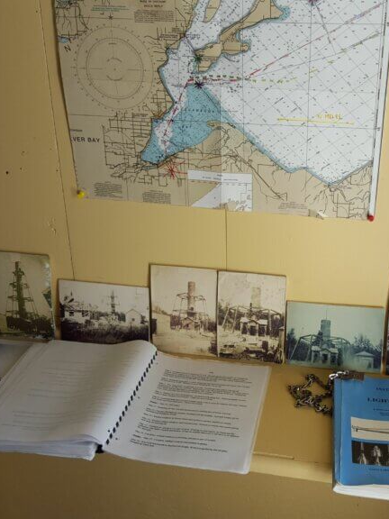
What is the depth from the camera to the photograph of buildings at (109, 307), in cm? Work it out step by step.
Edge pixels: (58, 309), (149, 317)
True size parallel to the image plane ≈ 19.5 cm
Apparent size = √((149 − 58)² + (317 − 309)²) = 91 px
Focal length ≈ 640 px
Depth = focal length × true size / apparent size = 640 × 19.5 / 91 = 137.1 cm
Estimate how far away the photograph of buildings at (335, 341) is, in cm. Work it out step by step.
Edge pixels: (286, 333), (384, 340)
True size parallel to the image plane ≈ 19.9 cm
Apparent size = √((384 − 286)² + (340 − 333)²) = 98 px
Depth = focal length × true size / apparent size = 640 × 19.9 / 98 = 130.0 cm
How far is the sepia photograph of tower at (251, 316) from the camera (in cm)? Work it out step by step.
Edge pixels: (251, 272), (251, 360)
True size parallel to the image plane ≈ 17.9 cm
Apparent size = 360 − 272 = 88 px
Depth = focal length × true size / apparent size = 640 × 17.9 / 88 = 130.2 cm
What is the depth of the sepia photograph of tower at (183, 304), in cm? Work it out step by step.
Edge pixels: (184, 265), (184, 354)
True size parallel to the image plane ≈ 18.4 cm
Apparent size = 354 − 265 = 89 px
Depth = focal length × true size / apparent size = 640 × 18.4 / 89 = 132.3 cm
